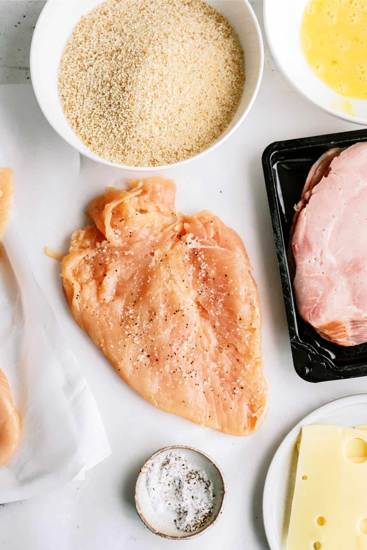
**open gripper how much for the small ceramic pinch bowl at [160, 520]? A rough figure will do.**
The small ceramic pinch bowl at [160, 520] has a width of 6 cm.

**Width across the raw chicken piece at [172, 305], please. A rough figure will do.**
The raw chicken piece at [172, 305] measures 12 cm across.

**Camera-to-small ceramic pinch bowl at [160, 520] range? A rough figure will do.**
The camera's distance to the small ceramic pinch bowl at [160, 520] comes out to 44 cm.

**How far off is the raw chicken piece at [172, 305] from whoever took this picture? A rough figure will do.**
Seen from the camera, the raw chicken piece at [172, 305] lies at a depth of 44 cm.

